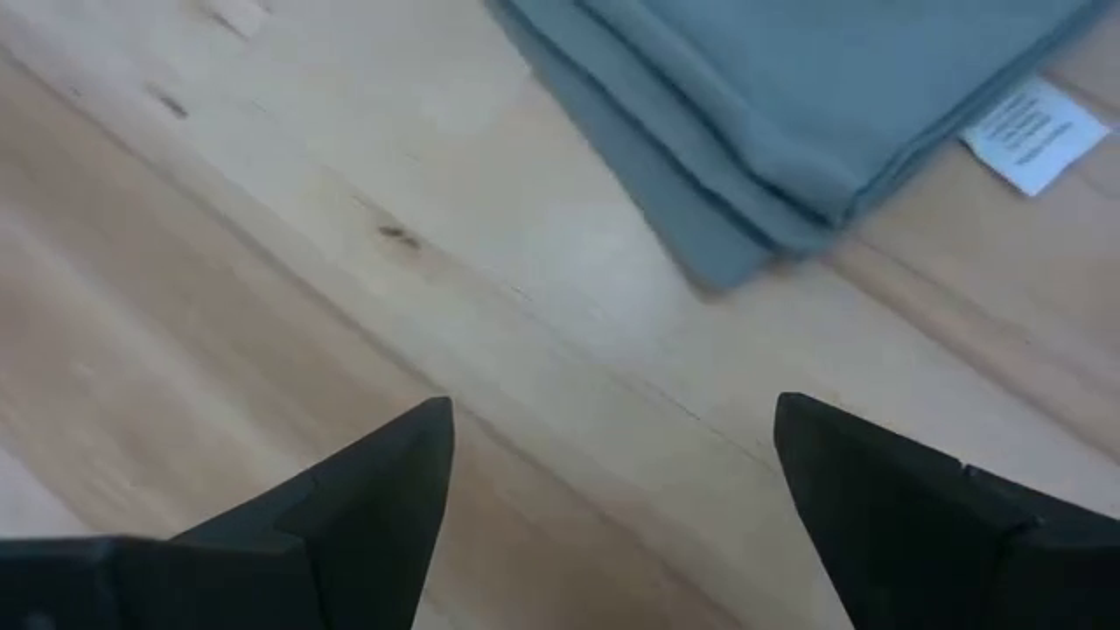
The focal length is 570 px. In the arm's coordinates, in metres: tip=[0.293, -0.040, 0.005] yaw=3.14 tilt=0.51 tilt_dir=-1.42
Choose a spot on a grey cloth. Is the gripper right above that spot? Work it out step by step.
Grey cloth: pixel (763, 111)
Going straight down, the gripper lands at: (617, 412)
Gap right in the picture ≈ 0.033 m
Gap up in the picture ≈ 0.066 m
Picture right, in the arm's axes = (cos(yaw), sin(yaw)) = (cos(3.14), sin(3.14)) = (-1.000, 0.002)
Picture up, in the arm's axes = (-sin(yaw), cos(yaw)) = (-0.002, -1.000)
Move = gap right × picture right + gap up × picture up = 0.033 × (-1.000, 0.002) + 0.066 × (-0.002, -1.000) = (-0.033, -0.066) m
New position = tip + move = (0.293, -0.040) + (-0.033, -0.066) = (0.260, -0.106) m
Length of the move = √((-0.033)² + (-0.066)²) = 0.074 m
Lined up (within 0.02 m)? 0.074 ≥ 0.02, so no
